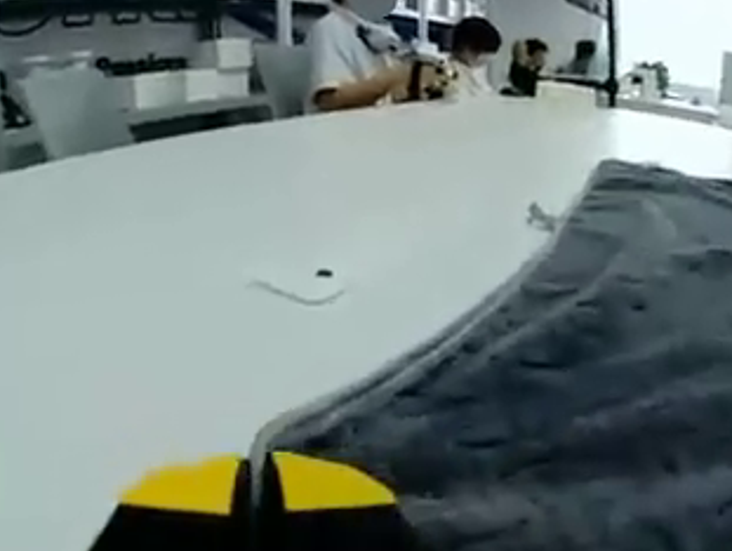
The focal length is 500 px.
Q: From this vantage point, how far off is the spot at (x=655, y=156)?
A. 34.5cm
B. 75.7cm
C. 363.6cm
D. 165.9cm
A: B
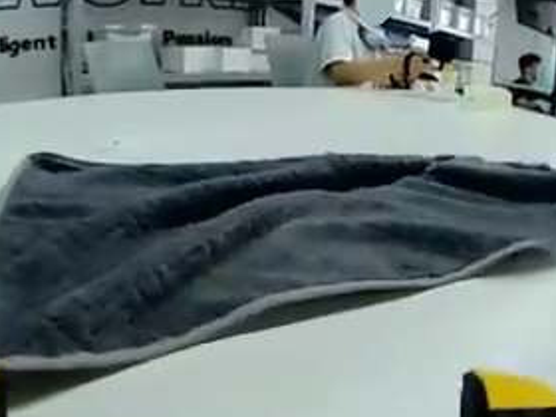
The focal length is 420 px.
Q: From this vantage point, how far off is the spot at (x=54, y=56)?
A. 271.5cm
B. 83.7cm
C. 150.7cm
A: A
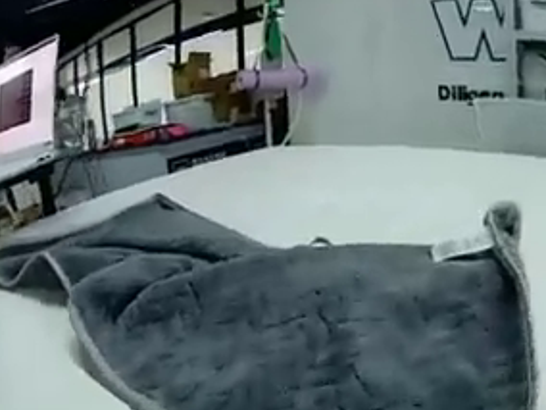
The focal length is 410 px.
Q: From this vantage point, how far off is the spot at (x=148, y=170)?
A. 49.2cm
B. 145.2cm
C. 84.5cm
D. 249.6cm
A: D
